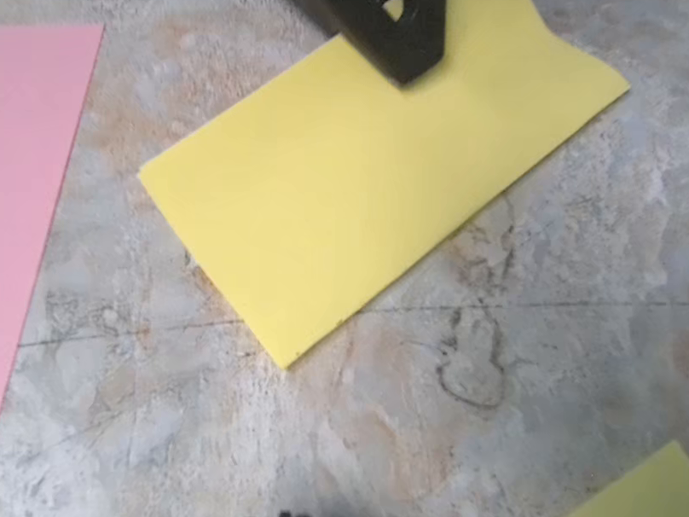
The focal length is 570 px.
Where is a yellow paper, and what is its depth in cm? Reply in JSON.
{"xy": [327, 181], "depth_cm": 14.1}
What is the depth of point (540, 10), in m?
0.174
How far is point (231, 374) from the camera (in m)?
0.119
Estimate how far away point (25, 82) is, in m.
0.173
